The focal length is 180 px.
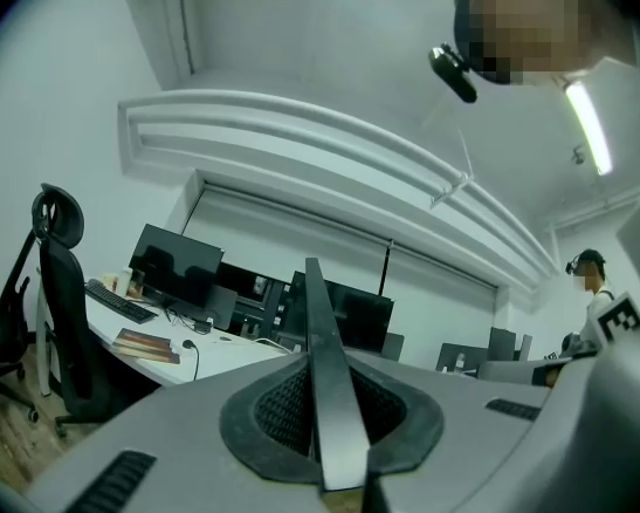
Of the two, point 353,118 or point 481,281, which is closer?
point 353,118

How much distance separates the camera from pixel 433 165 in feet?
2.957

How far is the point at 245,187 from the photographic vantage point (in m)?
1.301

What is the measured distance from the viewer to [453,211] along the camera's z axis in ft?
4.492

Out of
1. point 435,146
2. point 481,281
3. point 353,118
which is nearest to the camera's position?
point 353,118

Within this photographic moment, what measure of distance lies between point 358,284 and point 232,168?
1352 millimetres

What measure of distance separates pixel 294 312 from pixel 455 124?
210.5cm

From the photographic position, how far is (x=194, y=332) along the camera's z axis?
72.8 cm

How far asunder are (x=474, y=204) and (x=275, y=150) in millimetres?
1740

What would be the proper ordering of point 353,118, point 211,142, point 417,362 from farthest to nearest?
point 417,362 > point 211,142 > point 353,118

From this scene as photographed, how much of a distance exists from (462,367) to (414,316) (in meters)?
0.588

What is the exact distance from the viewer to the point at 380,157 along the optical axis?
3.386 feet

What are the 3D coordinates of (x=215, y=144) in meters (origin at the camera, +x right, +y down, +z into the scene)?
(-0.802, -0.879, 1.139)

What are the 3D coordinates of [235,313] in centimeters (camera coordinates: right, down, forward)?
(-64.9, 43.1, 123.8)

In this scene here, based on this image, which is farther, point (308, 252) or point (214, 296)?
point (308, 252)

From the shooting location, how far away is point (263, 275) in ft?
4.207

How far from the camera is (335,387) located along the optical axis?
7.0 cm

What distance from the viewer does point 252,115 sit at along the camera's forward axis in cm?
117.5

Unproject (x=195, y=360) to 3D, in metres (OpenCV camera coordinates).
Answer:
(-0.435, 0.356, 0.481)

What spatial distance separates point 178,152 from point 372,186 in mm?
1638

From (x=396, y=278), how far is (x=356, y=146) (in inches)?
42.59

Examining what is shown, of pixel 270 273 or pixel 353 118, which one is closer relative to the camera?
pixel 353 118

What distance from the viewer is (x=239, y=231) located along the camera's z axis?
1.316 m
